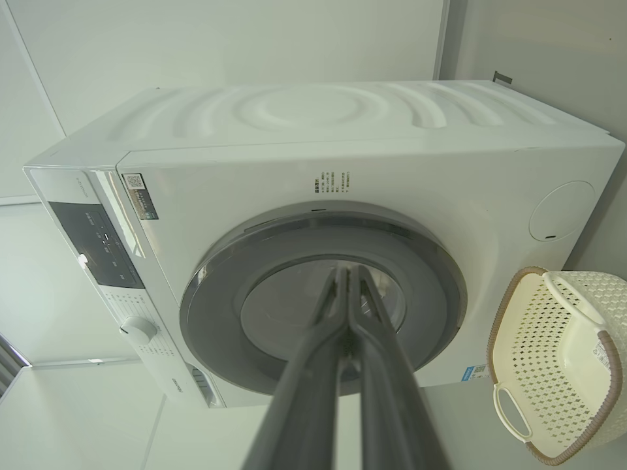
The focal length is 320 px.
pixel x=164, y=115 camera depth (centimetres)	52.2
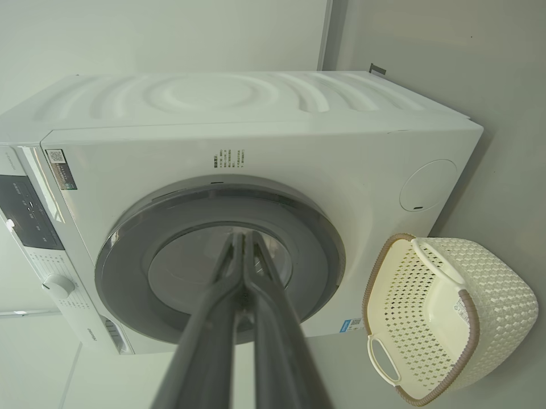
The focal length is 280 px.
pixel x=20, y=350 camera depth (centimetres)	116.3
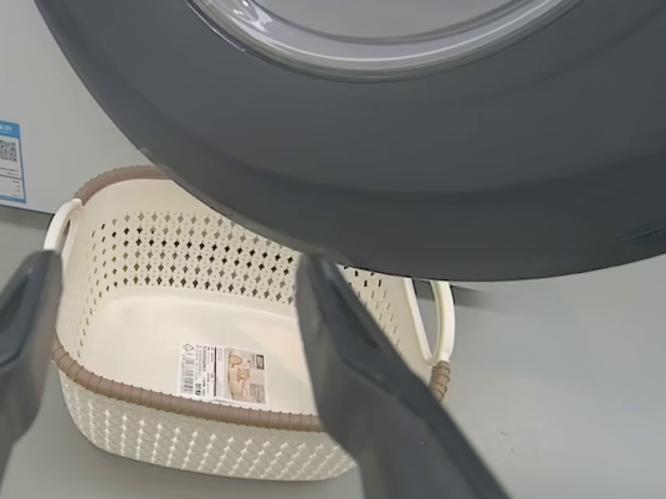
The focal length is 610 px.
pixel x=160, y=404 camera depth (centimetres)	36.4
